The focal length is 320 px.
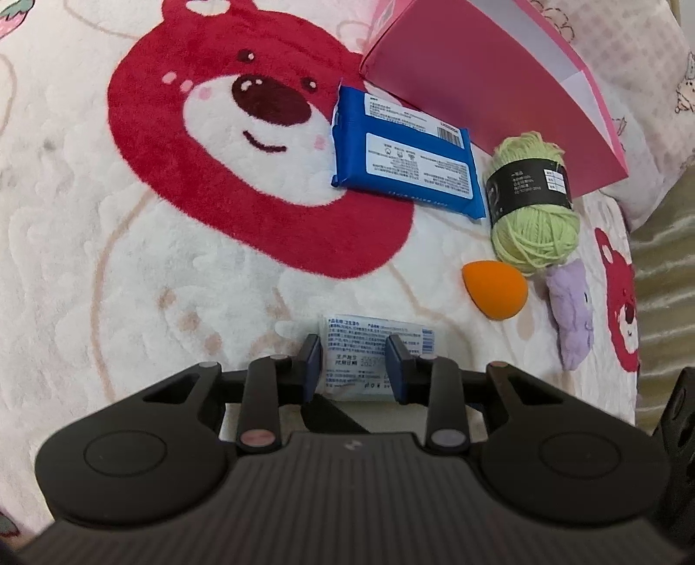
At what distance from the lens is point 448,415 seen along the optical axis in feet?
0.22

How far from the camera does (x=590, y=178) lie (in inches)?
10.52

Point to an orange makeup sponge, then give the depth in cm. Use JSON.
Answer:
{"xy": [495, 288], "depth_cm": 20.9}

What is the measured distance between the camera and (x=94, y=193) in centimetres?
12.1

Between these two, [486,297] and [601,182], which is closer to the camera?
[486,297]

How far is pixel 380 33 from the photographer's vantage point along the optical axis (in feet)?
0.65

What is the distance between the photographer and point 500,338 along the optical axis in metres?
0.23

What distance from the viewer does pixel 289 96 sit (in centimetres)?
19.1

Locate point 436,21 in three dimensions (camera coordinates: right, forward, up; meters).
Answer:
(0.057, 0.167, 0.166)

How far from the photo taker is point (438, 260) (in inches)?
8.56

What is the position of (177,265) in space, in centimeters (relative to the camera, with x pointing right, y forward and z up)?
(-8.0, 13.5, 0.1)

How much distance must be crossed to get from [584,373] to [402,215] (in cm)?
28.4

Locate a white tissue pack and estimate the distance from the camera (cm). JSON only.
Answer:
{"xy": [373, 347], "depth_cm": 15.2}

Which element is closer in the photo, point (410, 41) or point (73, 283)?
point (73, 283)

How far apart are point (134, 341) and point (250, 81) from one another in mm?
170

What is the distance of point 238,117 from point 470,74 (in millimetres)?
172

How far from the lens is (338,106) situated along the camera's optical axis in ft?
0.64

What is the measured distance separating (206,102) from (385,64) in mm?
137

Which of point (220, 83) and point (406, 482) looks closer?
point (406, 482)

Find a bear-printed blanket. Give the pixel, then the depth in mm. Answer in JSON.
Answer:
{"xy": [130, 260], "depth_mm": 124}
